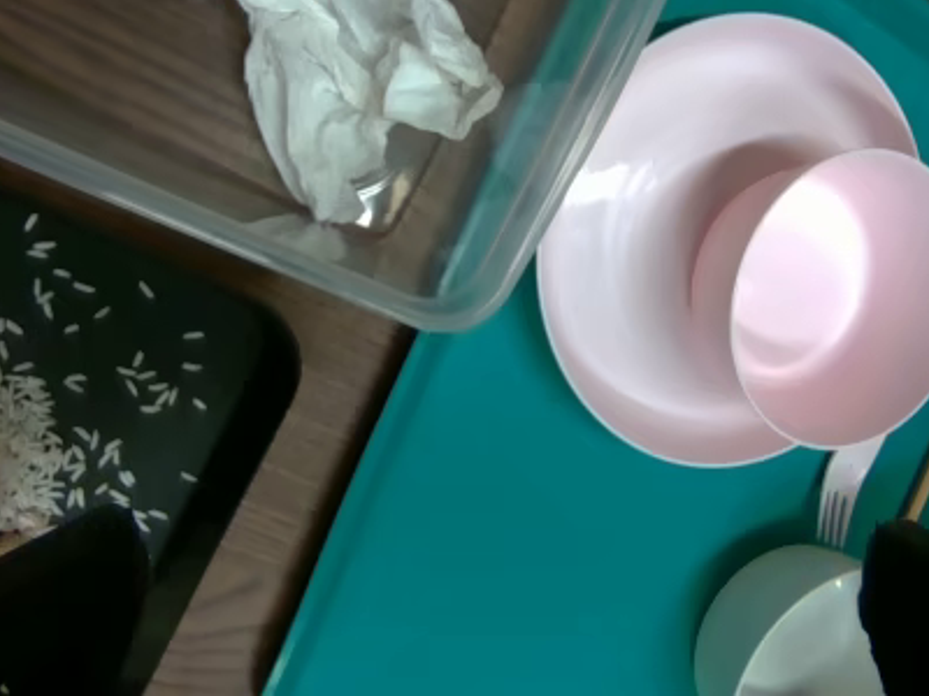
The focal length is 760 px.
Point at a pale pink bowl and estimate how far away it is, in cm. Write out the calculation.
Pixel: (837, 251)
Edge pixels: (764, 179), (926, 400)
Size in the image = sqrt((926 - 764)^2 + (400 - 179)^2) = 274 px
Physical size ≈ 11.5 cm
Distance = focal length * physical size / size in the image = 760 * 11.5 / 274 = 31.9 cm
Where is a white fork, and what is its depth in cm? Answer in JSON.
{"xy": [837, 495], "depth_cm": 36.5}
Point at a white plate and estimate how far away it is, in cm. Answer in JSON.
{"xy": [753, 96], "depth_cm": 31.7}
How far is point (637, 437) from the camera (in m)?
0.313
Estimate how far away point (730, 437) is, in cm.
33.0
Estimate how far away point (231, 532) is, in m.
0.282
